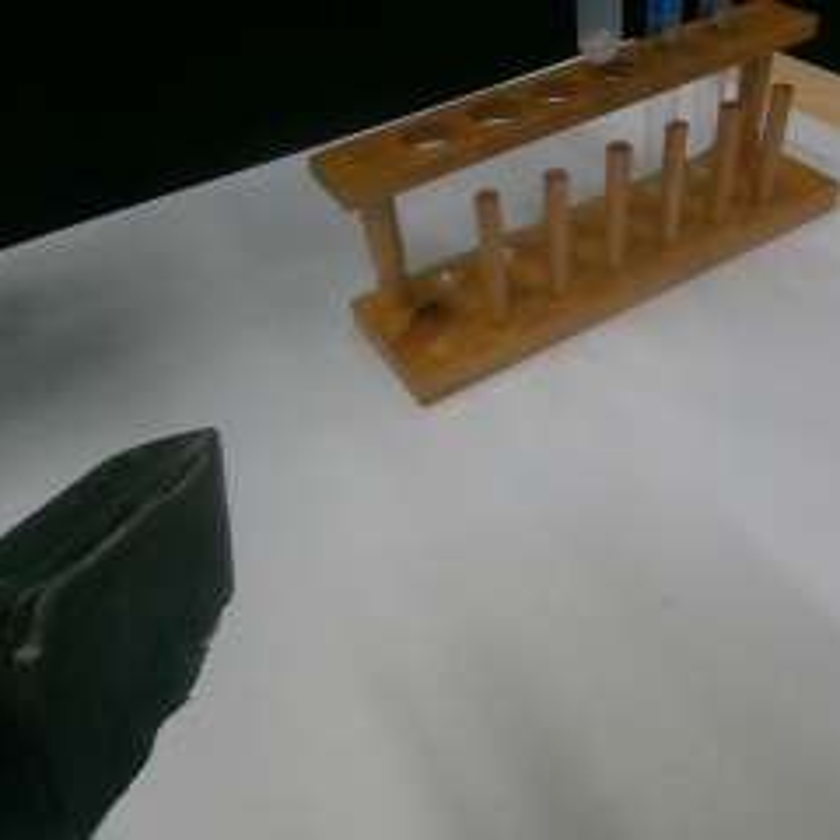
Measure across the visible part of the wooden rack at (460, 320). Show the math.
Real size ≈ 19.5 cm
Edge pixels: (374, 277), (783, 131)
Size in pixels = √((783 - 374)² + (277 - 131)²) = 434 px
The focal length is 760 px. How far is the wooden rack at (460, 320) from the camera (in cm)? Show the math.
Distance = focal length × real size / size in pixels = 760 × 19.5 / 434 = 34.1 cm
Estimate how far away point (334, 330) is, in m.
0.350
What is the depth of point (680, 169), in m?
0.321
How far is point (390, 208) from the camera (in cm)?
29.4
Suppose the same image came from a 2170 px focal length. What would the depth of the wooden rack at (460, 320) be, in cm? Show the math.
Distance = focal length × real size / size in pixels = 2170 × 19.5 / 434 = 97.5 cm
